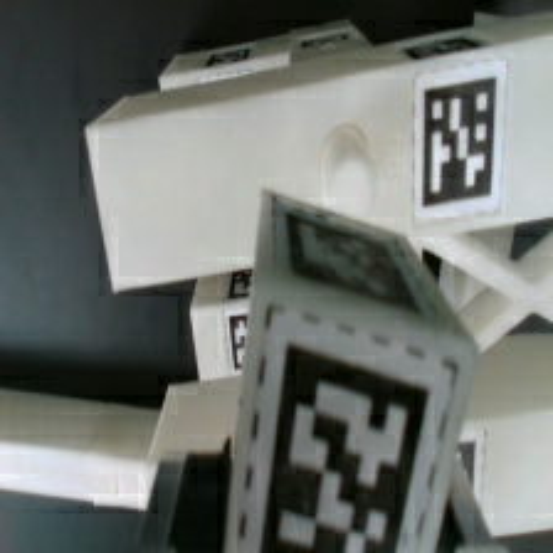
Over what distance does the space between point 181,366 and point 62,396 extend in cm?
8.1

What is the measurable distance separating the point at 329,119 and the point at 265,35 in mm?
104

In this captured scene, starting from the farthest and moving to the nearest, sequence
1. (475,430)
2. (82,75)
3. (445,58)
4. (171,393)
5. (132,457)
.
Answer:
(132,457)
(82,75)
(171,393)
(475,430)
(445,58)

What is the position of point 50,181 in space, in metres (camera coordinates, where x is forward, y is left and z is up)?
(0.224, 0.132, 0.029)

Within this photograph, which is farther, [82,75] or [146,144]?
[82,75]

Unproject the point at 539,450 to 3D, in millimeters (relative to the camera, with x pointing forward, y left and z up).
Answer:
(134, -89, -35)

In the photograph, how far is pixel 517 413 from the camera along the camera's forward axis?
13.3cm

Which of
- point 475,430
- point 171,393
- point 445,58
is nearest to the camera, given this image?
point 445,58

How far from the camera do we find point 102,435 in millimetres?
240

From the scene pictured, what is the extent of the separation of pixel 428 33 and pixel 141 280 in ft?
0.518

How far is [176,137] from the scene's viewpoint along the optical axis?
114 millimetres

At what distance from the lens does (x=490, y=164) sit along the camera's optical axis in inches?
4.45

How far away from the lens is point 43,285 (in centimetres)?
23.9

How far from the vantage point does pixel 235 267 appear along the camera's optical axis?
0.122 meters

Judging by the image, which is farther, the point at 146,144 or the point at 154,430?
the point at 154,430

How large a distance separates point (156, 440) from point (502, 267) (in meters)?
0.127

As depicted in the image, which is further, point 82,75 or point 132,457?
point 132,457

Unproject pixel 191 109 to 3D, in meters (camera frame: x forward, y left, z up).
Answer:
(0.112, 0.026, 0.026)

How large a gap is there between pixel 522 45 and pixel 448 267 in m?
0.122

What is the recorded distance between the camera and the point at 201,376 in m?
0.215

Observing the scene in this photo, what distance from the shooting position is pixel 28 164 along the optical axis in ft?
0.729

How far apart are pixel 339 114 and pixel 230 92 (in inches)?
1.27

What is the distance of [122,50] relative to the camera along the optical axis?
8.13 inches
